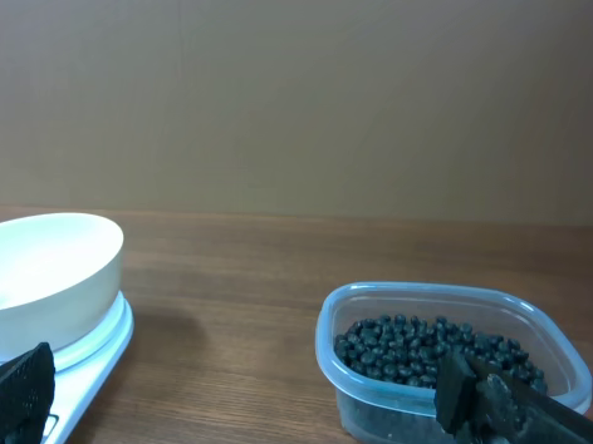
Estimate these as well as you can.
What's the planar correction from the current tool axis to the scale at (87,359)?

137 mm left / 169 mm down

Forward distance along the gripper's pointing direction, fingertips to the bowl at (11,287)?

~257 mm

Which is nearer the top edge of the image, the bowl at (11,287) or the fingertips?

the bowl at (11,287)

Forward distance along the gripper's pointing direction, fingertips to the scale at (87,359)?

~184 mm

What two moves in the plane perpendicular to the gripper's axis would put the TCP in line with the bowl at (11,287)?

235 mm left / 149 mm down

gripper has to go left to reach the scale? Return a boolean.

true

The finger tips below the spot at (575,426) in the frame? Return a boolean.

false

